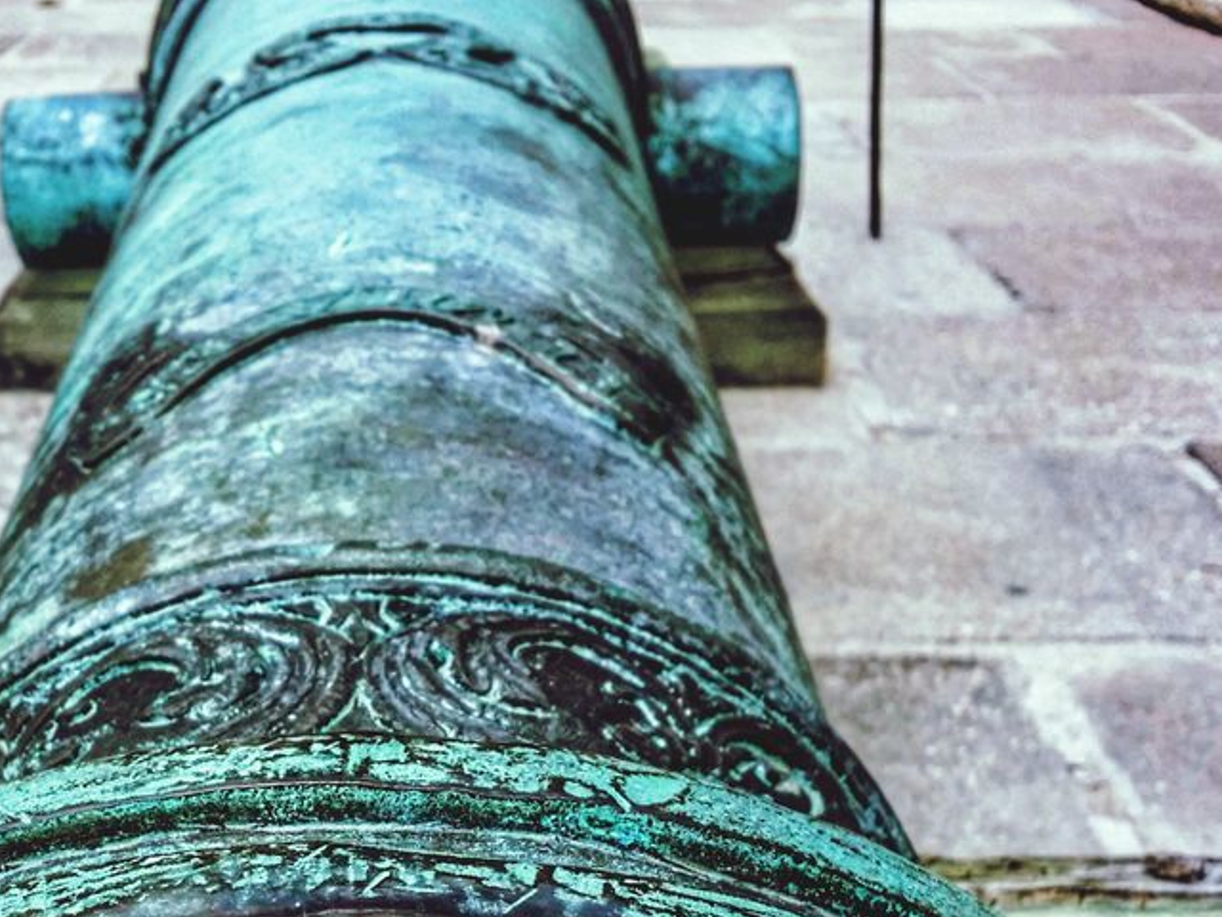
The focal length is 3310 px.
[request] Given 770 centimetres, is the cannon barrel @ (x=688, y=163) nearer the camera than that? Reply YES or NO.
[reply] YES.
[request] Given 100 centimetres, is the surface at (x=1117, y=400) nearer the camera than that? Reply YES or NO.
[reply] NO.
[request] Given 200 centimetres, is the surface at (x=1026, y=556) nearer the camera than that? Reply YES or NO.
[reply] NO.
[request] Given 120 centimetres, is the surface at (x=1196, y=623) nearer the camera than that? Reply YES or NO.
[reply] NO.
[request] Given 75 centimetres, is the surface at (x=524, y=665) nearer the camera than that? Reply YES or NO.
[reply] NO.
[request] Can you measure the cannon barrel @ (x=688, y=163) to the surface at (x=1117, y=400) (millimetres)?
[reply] 500
